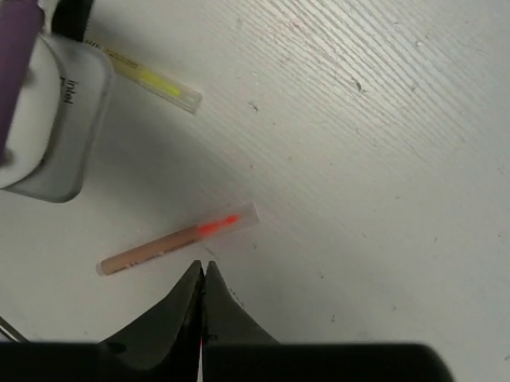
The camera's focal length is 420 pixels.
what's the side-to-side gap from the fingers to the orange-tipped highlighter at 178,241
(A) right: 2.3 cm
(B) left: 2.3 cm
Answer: B
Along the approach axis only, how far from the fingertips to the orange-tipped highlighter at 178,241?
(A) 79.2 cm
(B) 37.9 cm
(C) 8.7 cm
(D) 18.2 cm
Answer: C
